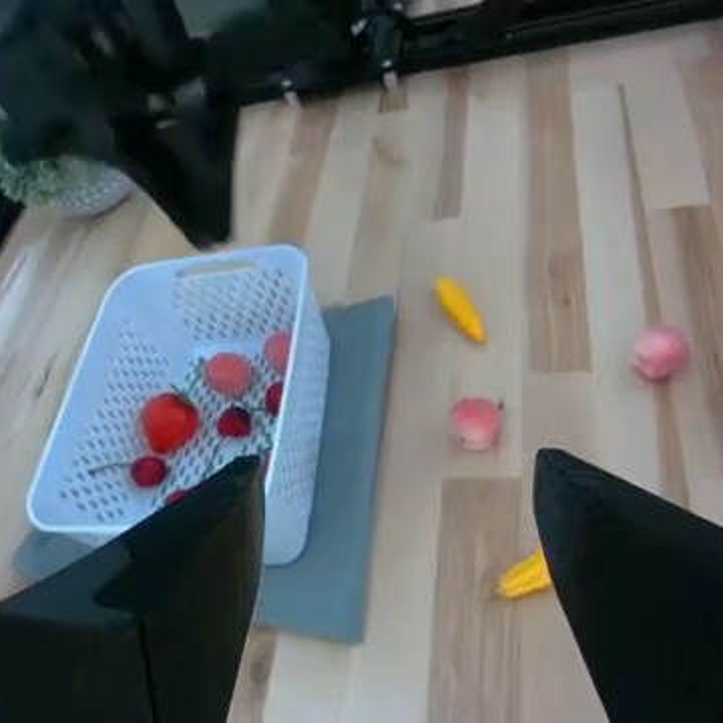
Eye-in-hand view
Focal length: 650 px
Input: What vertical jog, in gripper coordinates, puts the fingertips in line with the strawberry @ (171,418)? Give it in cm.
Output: down 12.7
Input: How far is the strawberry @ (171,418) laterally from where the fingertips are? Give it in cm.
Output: left 12.3
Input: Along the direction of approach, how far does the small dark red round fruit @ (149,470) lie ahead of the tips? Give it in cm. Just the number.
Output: 28.9
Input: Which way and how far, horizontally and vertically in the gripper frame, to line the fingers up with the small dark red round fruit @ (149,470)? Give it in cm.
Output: left 13.6, down 15.8
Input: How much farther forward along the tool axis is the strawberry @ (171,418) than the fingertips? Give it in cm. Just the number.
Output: 30.6
